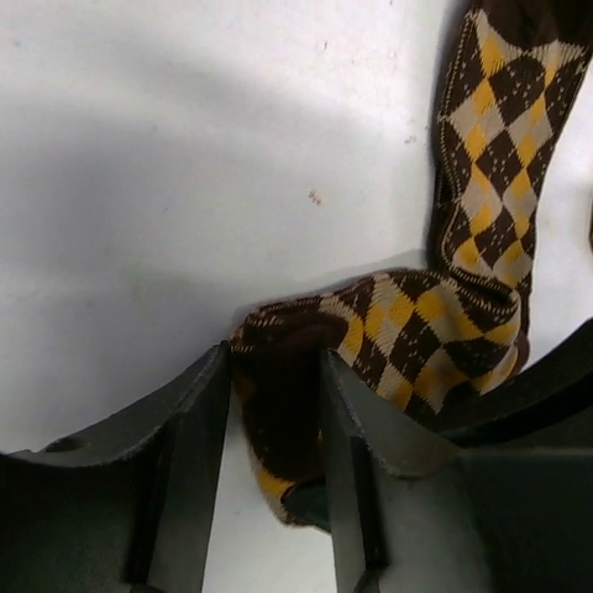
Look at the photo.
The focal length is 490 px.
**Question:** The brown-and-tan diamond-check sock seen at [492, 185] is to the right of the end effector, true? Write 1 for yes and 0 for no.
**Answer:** 1

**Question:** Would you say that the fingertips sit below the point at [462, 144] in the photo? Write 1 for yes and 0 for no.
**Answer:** 1.

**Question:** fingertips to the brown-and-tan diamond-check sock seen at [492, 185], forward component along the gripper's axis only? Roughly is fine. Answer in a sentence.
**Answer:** The forward offset of the brown-and-tan diamond-check sock seen at [492, 185] from the gripper's fingertips along the gripper's pointing direction is 7 cm.

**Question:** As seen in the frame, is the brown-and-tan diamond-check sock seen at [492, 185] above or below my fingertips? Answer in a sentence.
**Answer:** In the frame, the brown-and-tan diamond-check sock seen at [492, 185] is above the fingertips.

